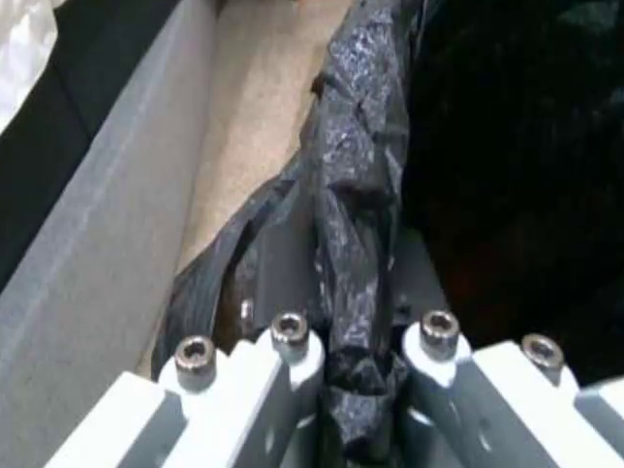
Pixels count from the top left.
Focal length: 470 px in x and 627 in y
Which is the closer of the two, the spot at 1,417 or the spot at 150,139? It looks like the spot at 1,417 is nearer.
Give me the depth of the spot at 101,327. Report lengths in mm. 510 mm from the camera.
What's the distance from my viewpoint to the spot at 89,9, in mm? Looks like 550 mm.
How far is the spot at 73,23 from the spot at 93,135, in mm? Estimated: 98 mm.
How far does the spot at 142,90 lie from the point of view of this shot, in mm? About 639 mm from the camera.
